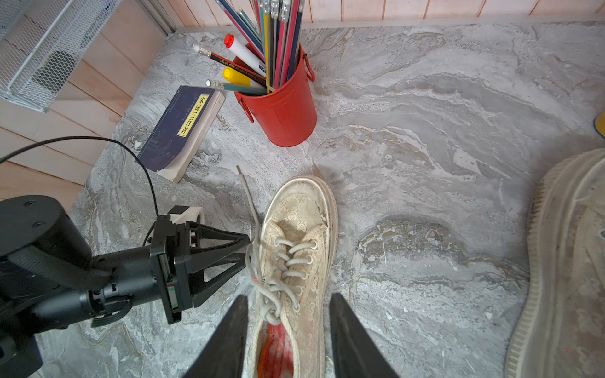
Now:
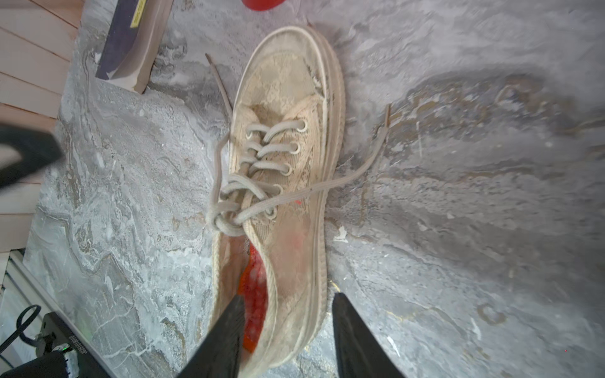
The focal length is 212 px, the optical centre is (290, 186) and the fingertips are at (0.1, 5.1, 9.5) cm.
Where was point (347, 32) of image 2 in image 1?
[339, 176]
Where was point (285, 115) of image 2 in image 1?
[303, 236]
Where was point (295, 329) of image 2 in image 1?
out of view
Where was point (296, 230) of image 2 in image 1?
[310, 319]
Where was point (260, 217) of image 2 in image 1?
[291, 311]
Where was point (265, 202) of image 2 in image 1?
[293, 300]
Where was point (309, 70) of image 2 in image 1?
[318, 209]
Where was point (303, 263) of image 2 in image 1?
[314, 343]
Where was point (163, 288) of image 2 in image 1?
[175, 361]
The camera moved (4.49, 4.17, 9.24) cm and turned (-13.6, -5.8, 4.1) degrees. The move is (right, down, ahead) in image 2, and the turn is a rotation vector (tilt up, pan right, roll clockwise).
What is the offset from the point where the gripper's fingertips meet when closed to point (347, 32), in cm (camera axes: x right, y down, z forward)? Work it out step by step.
Match in image 1: (339, 176)
Lens distortion: small, but non-square pixels can throw off triangulation
Depth by eye ≈ 19.7 cm
Right of the camera ≈ 5.4 cm
Down from the camera ≈ -13.4 cm
Offset = (right, down, depth) − fingertips = (5.4, -13.4, 19.7) − (0.1, 5.1, 9.5) = (5.3, -18.5, 10.2) cm
Between the fingers? no
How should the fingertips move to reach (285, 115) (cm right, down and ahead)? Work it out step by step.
Match in image 1: (303, 236)
Lens distortion: small, but non-square pixels can throw off triangulation
Depth by eye ≈ 17.6 cm
Right of the camera ≈ -0.4 cm
Down from the camera ≈ -5.5 cm
Offset = (right, down, depth) − fingertips = (-0.4, -5.5, 17.6) − (0.1, 5.1, 9.5) = (-0.5, -10.6, 8.1) cm
Between the fingers? no
